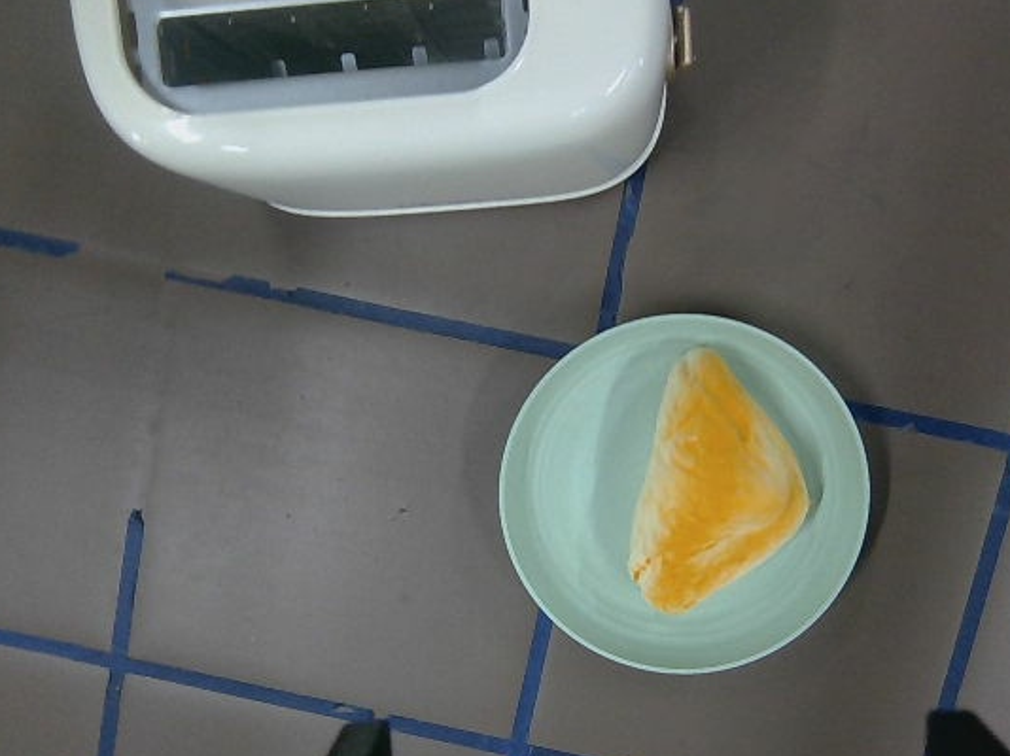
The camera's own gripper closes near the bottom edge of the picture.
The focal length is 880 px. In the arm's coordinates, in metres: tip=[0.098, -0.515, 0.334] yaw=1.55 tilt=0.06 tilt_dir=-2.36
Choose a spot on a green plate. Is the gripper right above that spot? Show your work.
Green plate: pixel (577, 450)
Going straight down, the gripper lands at: (637, 479)
Gap right in the picture: about -0.033 m
Gap up in the picture: about 0.017 m
Picture right, in the arm's axes = (cos(yaw), sin(yaw)) = (cos(1.55), sin(1.55)) = (0.021, 1.000)
Picture up, in the arm's axes = (-sin(yaw), cos(yaw)) = (-1.000, 0.021)
Move = gap right * picture right + gap up * picture up = -0.033 * (0.021, 1.000) + 0.017 * (-1.000, 0.021) = (-0.018, -0.033) m
New position = tip + move = (0.098, -0.515) + (-0.018, -0.033) = (0.080, -0.548) m
Distance to move = sqrt((-0.018)^2 + (-0.033)^2) = 0.038 m
Lined up (within 0.02 m)? 0.038 >= 0.02, so no
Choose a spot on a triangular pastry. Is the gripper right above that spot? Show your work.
Triangular pastry: pixel (725, 501)
Going straight down, the gripper lands at: (637, 479)
Gap right in the picture: about 0.044 m
Gap up in the picture: about -0.005 m
Picture right, in the arm's axes = (cos(yaw), sin(yaw)) = (cos(1.55), sin(1.55)) = (0.021, 1.000)
Picture up, in the arm's axes = (-sin(yaw), cos(yaw)) = (-1.000, 0.021)
Move = gap right * picture right + gap up * picture up = 0.044 * (0.021, 1.000) + (-0.005) * (-1.000, 0.021) = (0.006, 0.044) m
New position = tip + move = (0.098, -0.515) + (0.006, 0.044) = (0.104, -0.471) m
Distance to move = sqrt(0.006^2 + 0.044^2) = 0.044 m
Lined up (within 0.02 m)? 0.044 >= 0.02, so no
